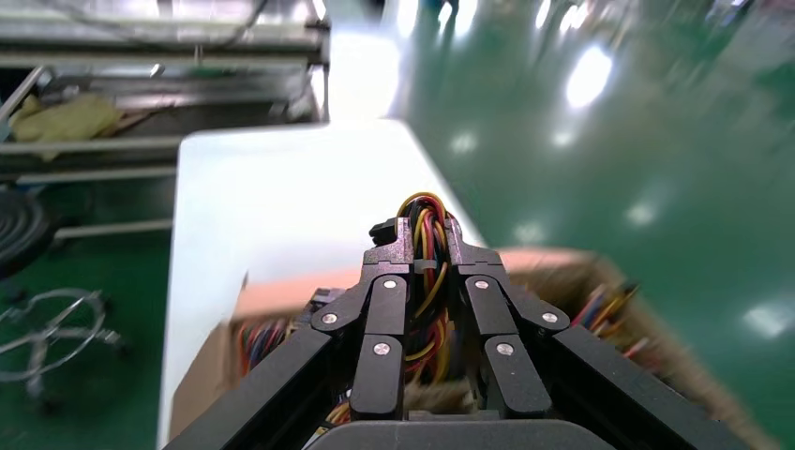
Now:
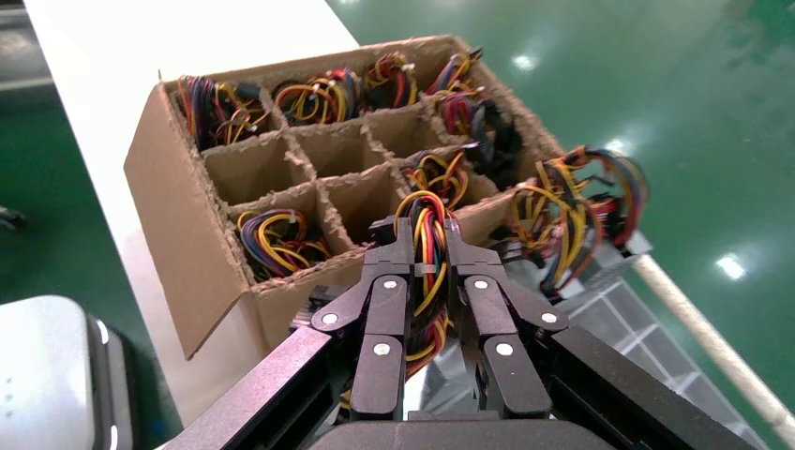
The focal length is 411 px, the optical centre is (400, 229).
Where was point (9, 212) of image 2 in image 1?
[120, 340]
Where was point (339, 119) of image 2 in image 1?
[436, 380]
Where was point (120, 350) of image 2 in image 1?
out of view
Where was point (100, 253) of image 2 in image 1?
hidden
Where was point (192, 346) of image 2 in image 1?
out of view
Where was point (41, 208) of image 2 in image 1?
[148, 338]
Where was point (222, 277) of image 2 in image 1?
out of view
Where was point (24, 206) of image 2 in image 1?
[135, 335]
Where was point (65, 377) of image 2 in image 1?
out of view
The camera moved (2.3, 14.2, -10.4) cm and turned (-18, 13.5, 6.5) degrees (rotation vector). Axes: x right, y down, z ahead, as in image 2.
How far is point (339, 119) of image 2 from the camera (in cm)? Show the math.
Match in image 1: (436, 380)
Lens distortion: small
Corrected for the turn = (436, 380) rotated by (18, -13.5, -6.5) degrees = (348, 245)
Shift in y = 245 - 119 = 126 px
Pixels from centre = 245 - 229 = 16 px
Depth = (focal length * move down - pixels from centre * move ahead) / shift = (411 * 14.2 - 16 * (-10.4)) / 126 = (5836.2 - (-166.4)) / 126 = 6002.6 / 126 = 47.6 cm
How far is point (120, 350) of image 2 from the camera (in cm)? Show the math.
Match in image 1: out of view, so can't triangulate
Depth ~ 109.4 cm
